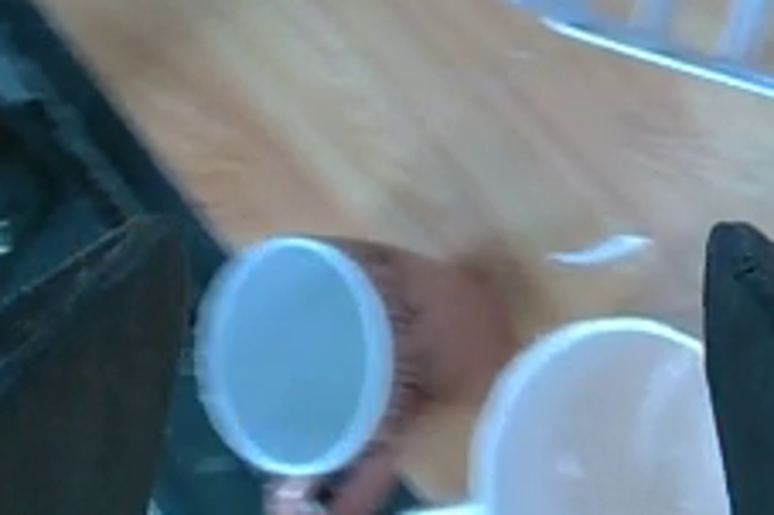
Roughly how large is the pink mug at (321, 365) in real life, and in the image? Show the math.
True size ~ 8.0 cm
Opposite edges: (243, 459), (417, 253)
Size in the image = sqrt((417 - 243)**2 + (459 - 253)**2) = 270 px
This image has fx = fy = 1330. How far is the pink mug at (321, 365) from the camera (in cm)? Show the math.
Depth = focal length * true size / size in the image = 1330 * 8.0 / 270 = 39.4 cm
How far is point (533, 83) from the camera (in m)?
0.458
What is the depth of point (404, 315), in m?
0.390
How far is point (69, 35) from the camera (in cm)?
58.5
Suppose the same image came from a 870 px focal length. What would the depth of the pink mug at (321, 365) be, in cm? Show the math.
Depth = focal length * true size / size in the image = 870 * 8.0 / 270 = 25.8 cm
